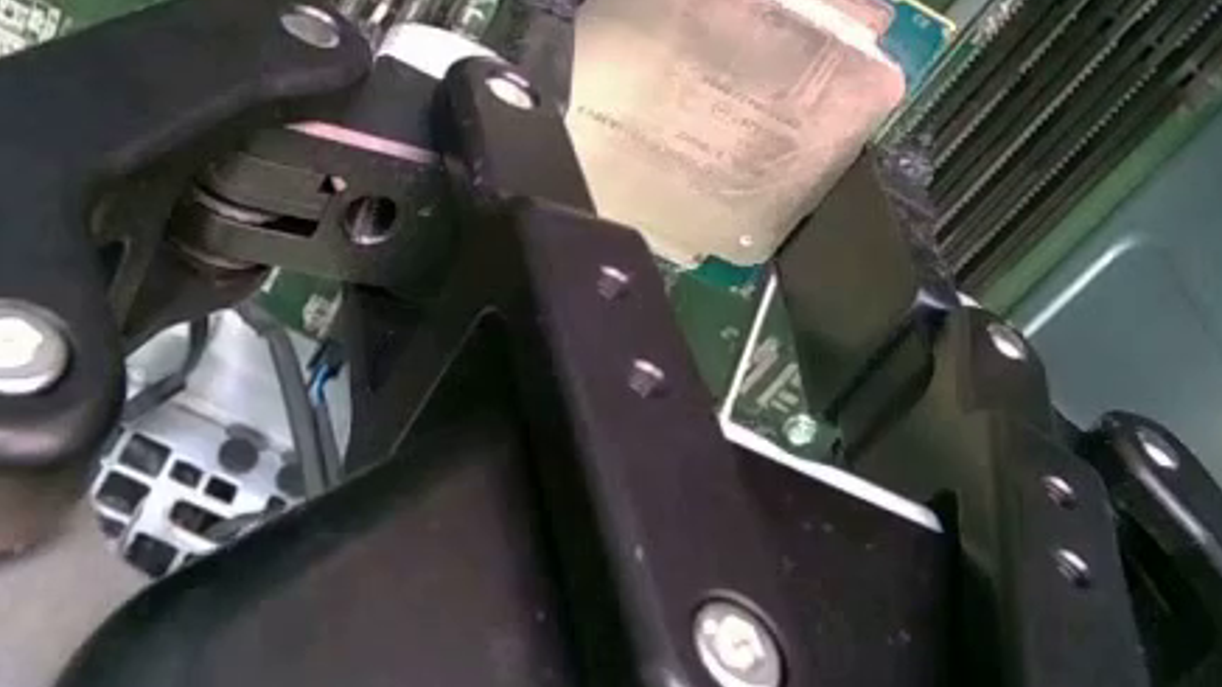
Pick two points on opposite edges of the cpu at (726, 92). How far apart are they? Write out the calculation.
Actual size ≈ 4.1 cm
Edge pixels: (579, 8), (846, 161)
Apparent size = √((846 - 579)² + (161 - 8)²) = 308 px
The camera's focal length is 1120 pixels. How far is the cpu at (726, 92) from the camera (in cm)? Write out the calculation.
Depth = focal length · actual size / apparent size = 1120 · 4.1 / 308 = 14.9 cm
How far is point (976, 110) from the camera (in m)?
0.22
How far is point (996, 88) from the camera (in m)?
0.21
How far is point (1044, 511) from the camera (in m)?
0.09
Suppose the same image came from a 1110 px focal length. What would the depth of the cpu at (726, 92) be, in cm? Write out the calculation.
Depth = focal length · actual size / apparent size = 1110 · 4.1 / 308 = 14.8 cm
